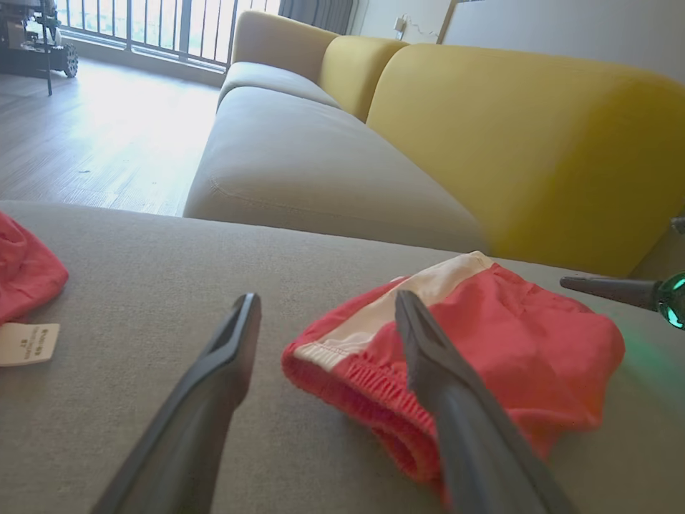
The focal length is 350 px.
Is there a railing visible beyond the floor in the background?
Yes, a railing with vertical bars can be seen in the background.

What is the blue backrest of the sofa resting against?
The sofa's backrest is yellow, not blue.

More than 120cm between the camera and the point at (x=101, y=16)? True or false?
True.

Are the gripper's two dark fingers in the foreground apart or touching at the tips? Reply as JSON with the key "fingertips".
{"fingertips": "apart"}

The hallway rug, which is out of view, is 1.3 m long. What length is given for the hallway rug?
1.3 m

